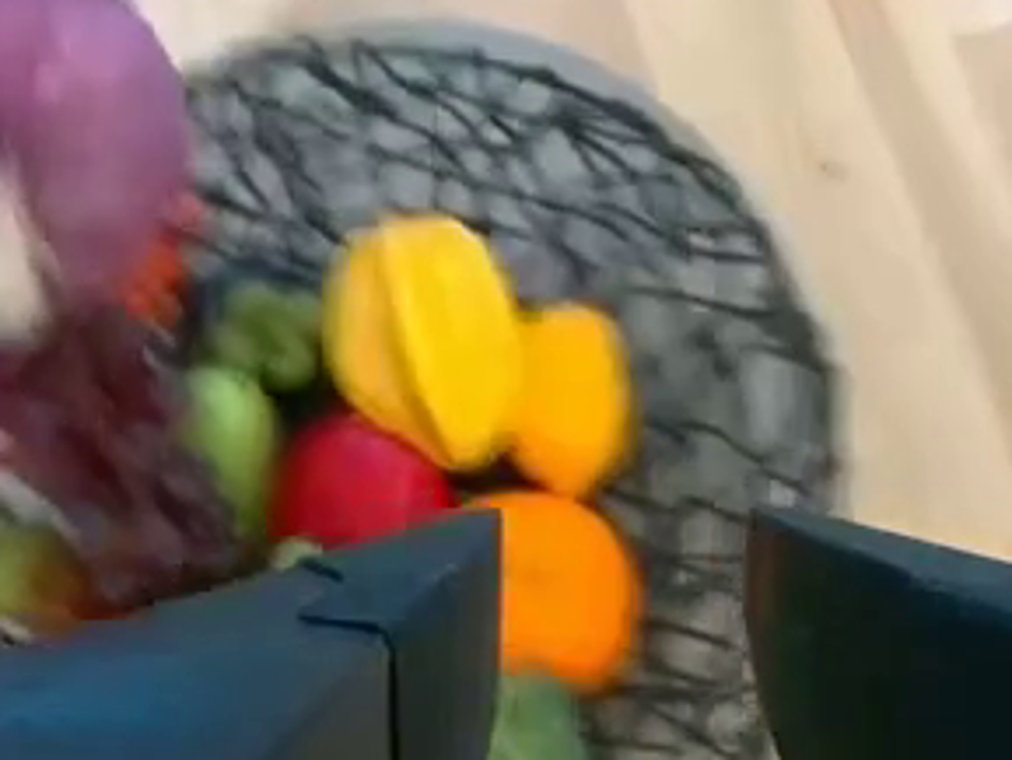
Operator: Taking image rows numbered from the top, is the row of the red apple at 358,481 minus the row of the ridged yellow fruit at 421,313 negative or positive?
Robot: positive
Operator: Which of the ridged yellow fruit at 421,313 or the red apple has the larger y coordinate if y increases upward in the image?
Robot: the ridged yellow fruit
